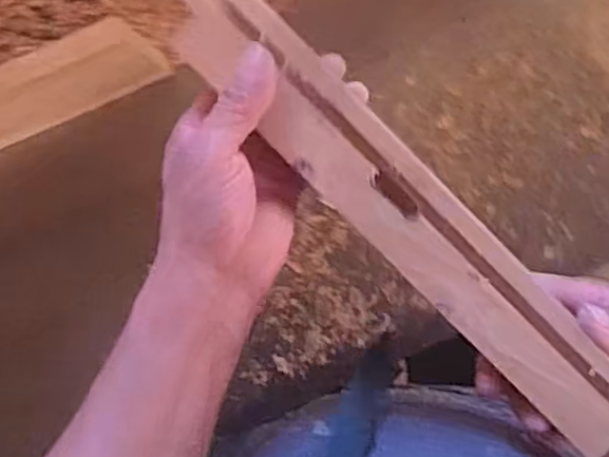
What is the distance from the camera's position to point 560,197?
60.0 cm

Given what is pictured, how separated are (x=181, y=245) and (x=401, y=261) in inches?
5.00

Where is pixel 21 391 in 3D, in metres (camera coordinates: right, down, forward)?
(-0.281, 0.161, 0.712)

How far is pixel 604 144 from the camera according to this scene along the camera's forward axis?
594mm

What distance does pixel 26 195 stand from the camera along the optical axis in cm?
68.9

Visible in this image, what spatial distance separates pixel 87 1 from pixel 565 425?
51.5cm

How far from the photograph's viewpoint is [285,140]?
392mm

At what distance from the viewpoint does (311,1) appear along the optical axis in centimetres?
62.3

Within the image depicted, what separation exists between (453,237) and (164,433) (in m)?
0.19

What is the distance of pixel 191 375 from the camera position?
36.8 cm

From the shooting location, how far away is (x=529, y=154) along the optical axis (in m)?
0.60

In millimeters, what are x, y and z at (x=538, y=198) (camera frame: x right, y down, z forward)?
(196, -25, 603)

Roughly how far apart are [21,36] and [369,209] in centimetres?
41.5

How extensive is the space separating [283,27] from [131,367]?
0.20 m

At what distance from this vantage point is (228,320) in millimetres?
377

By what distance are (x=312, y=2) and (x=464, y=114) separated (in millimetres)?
165

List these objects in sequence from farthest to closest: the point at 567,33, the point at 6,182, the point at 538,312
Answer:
the point at 6,182
the point at 567,33
the point at 538,312

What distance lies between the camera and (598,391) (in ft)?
1.38

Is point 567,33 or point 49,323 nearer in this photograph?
point 567,33

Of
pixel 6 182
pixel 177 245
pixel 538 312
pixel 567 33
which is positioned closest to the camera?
pixel 177 245

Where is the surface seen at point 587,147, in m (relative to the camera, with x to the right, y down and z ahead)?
(0.234, -0.068, 0.595)

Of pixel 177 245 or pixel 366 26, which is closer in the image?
pixel 177 245

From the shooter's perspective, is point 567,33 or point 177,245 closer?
point 177,245
